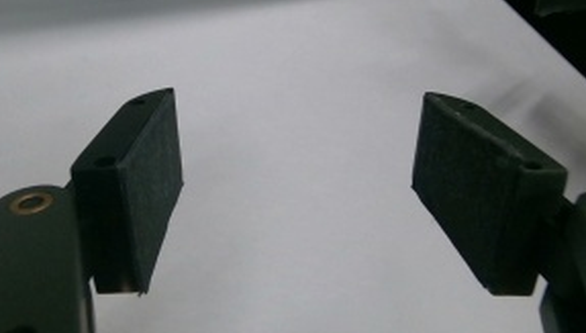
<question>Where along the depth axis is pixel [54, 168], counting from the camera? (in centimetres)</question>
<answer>16.1 centimetres</answer>
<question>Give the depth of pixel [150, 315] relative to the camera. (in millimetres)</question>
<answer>151 millimetres</answer>
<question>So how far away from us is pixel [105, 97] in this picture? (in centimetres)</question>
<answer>18.8 centimetres</answer>
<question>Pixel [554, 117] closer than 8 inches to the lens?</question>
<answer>no</answer>
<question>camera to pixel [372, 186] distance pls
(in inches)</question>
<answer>9.2 inches</answer>
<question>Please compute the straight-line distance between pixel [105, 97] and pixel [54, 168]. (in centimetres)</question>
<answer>4.2 centimetres</answer>
